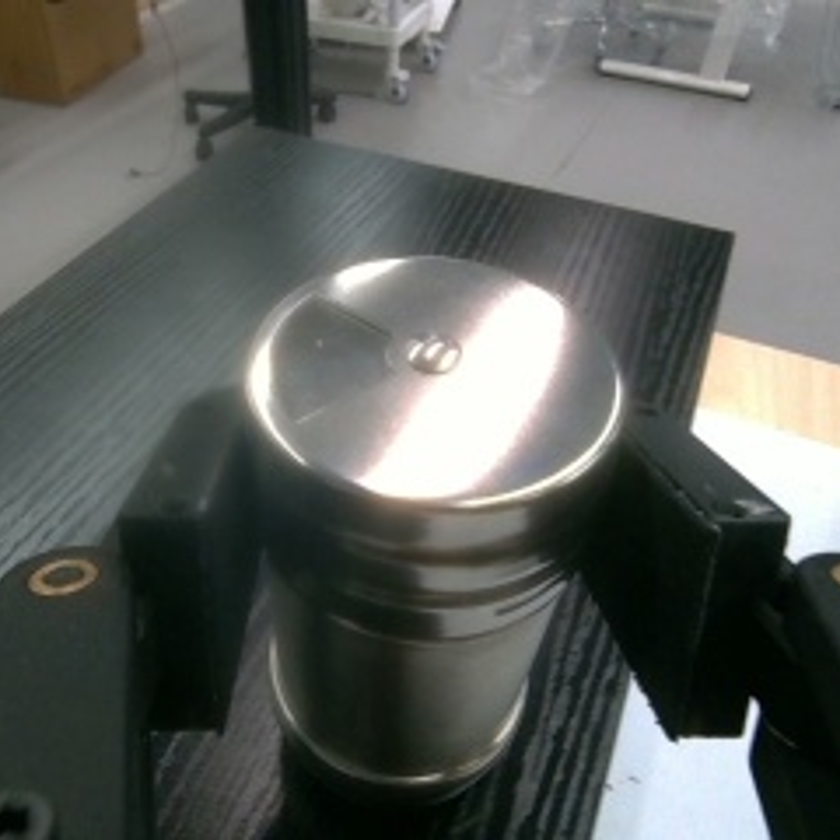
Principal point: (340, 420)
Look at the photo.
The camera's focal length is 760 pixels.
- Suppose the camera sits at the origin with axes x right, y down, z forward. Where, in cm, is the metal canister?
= (0.9, -0.3, 6.9)
